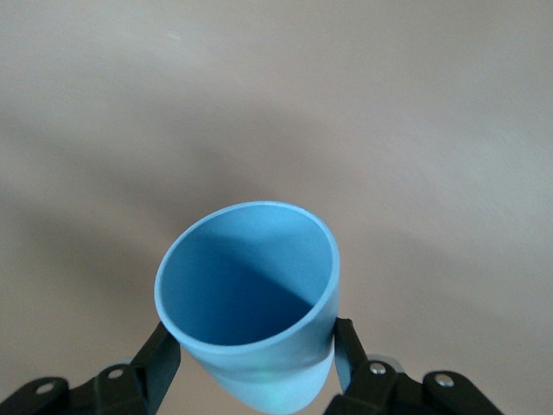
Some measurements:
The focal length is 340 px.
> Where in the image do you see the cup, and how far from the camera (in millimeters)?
(251, 297), 188 mm
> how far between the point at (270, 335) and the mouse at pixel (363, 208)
I can't spot any mouse.
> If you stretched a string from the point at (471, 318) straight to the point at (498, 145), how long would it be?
Around 157 mm, point to point.
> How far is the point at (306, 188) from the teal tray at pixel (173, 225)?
I can't tell, because I don't see any teal tray.
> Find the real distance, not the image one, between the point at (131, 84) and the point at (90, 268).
Looks like 208 mm.
